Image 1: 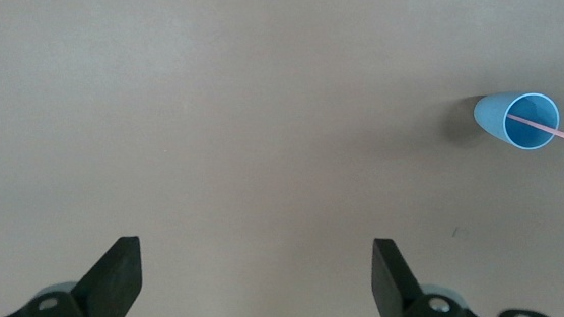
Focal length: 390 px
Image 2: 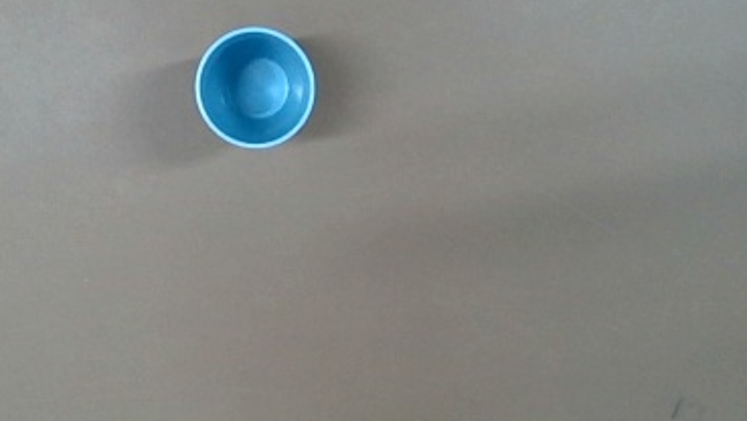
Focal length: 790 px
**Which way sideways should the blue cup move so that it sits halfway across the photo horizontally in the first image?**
left

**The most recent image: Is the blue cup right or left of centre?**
left

